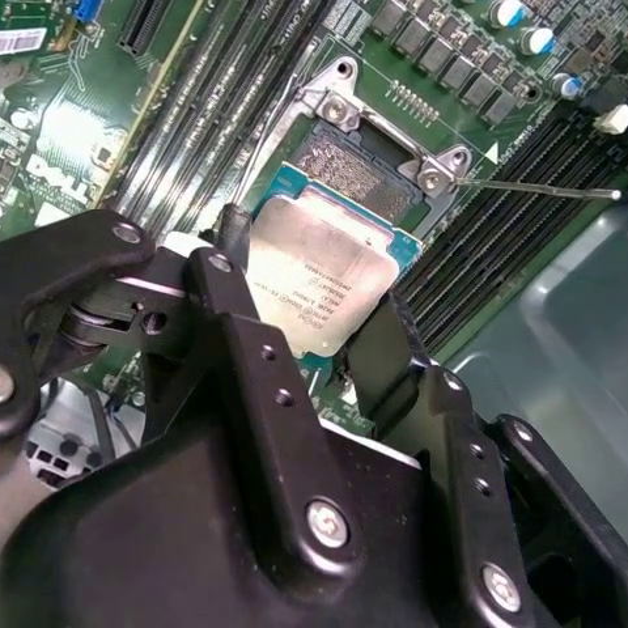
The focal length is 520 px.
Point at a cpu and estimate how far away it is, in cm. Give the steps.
Pixel: (326, 278)
Opposite edges: (250, 233), (375, 307)
Apparent span = sqrt((375 - 250)**2 + (307 - 233)**2) = 145 px
True span ~ 4.3 cm
Depth = focal length * true span / apparent span = 520 * 4.3 / 145 = 15.4 cm
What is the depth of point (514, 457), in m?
0.112
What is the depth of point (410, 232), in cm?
21.7
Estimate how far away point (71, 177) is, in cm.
21.3
